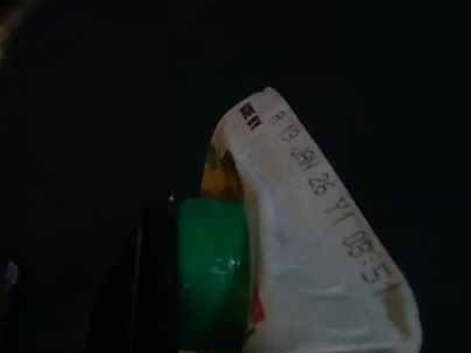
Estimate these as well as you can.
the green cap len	2.8 cm.
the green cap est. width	1.3 cm.
